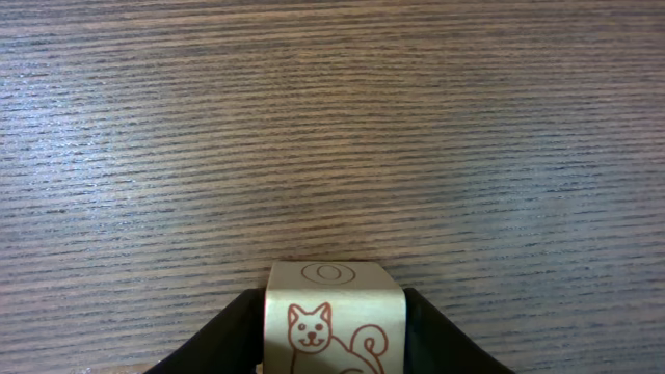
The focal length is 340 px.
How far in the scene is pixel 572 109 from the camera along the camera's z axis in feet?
0.361

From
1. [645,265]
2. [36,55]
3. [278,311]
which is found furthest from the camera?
[645,265]

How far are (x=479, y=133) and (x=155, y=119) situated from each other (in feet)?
0.323

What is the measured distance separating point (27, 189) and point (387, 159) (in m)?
0.104

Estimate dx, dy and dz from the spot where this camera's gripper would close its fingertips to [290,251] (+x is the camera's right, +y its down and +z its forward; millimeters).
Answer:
(-12, -14, 6)

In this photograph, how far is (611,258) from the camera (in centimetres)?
11.2

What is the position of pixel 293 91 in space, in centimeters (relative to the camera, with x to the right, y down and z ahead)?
(-1.2, -2.9, 10.1)

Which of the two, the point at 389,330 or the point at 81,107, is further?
the point at 81,107

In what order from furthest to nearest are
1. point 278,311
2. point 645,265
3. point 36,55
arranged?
point 645,265, point 36,55, point 278,311

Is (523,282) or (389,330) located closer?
(389,330)

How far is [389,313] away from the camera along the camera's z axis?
7.4 cm

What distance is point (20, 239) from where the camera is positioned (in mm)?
94

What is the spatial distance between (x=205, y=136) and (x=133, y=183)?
2.5 centimetres

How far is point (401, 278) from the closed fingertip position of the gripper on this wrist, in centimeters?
2.5

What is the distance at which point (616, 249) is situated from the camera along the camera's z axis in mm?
112

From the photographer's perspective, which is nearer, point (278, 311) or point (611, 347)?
point (278, 311)

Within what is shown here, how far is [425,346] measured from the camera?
7.0cm

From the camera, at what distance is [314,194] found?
0.102 meters

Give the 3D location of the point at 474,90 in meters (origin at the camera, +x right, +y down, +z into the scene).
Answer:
(0.044, -0.031, 0.106)

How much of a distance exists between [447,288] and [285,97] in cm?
7.8

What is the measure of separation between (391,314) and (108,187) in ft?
0.280

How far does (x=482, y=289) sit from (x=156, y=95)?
0.381 feet

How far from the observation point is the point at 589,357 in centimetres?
11.2

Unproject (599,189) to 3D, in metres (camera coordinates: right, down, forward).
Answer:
(0.088, 0.001, 0.111)

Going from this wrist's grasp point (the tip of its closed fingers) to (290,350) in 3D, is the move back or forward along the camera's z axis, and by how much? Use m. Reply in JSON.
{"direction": "back", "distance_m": 0.024}

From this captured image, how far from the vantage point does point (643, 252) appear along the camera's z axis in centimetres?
11.3

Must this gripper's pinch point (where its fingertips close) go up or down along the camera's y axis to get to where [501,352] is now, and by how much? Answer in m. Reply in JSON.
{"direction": "down", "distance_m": 0.020}
